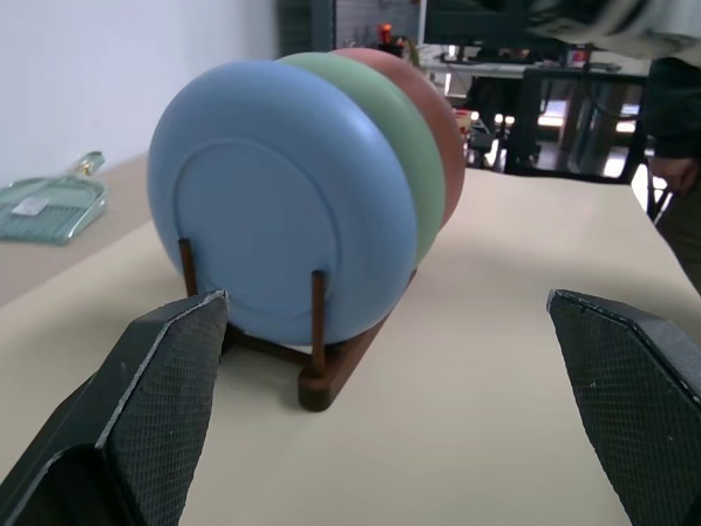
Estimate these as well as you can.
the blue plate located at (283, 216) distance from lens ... 261 millimeters
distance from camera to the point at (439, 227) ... 341 millimeters
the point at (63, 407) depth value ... 63 millimeters
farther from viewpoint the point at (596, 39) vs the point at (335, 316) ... the point at (596, 39)
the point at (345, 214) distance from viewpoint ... 247 millimeters
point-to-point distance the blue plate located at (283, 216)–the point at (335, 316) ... 70 millimeters
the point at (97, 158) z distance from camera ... 653 millimeters
